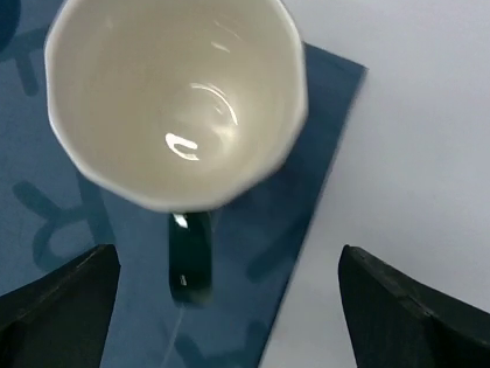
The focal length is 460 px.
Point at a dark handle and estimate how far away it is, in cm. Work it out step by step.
Location: (189, 255)
Opposite edges: (169, 259), (211, 259)
Span in pixels = 211 - 169 = 42 px
Physical span ≈ 1.4 cm
Depth = focal length · physical span / span in pixels = 460 · 1.4 / 42 = 15.3 cm
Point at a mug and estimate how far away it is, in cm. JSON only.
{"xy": [175, 74], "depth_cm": 16.4}
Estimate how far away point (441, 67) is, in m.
0.26
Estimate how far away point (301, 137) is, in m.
0.25
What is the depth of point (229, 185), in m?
0.15
